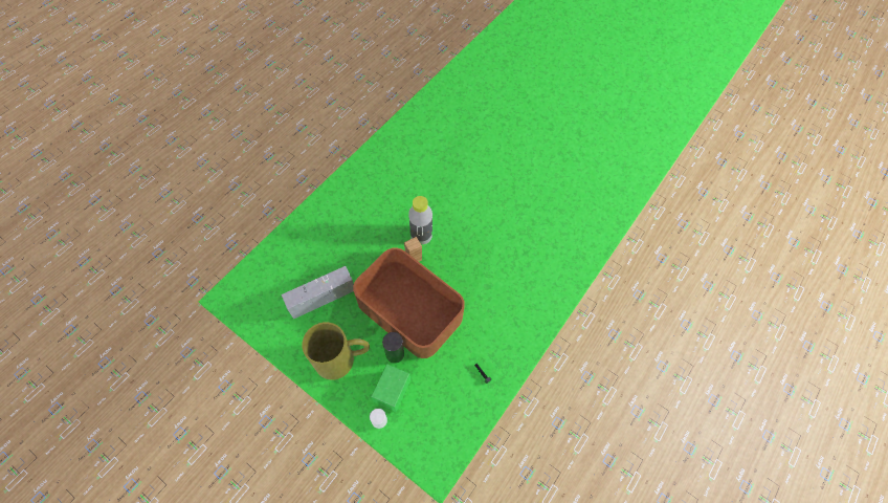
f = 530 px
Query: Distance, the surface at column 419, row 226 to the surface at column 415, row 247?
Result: 4.4 centimeters.
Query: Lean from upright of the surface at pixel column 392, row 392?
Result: 90°.
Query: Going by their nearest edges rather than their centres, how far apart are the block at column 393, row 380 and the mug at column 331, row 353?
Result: 4.3 centimeters.
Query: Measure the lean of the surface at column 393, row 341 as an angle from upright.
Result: 90°.
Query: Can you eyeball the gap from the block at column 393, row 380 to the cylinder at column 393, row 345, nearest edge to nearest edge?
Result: 1.6 centimeters.
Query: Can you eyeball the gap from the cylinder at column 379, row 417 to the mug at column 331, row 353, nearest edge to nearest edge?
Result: 9.4 centimeters.
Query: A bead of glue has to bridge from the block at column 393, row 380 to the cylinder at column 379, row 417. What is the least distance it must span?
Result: 1.2 centimeters.
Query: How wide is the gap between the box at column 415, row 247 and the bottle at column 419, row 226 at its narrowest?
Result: 1.8 centimeters.
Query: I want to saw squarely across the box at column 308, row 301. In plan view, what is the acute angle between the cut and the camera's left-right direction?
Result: 60°.
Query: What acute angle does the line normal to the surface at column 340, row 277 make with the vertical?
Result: 1°.
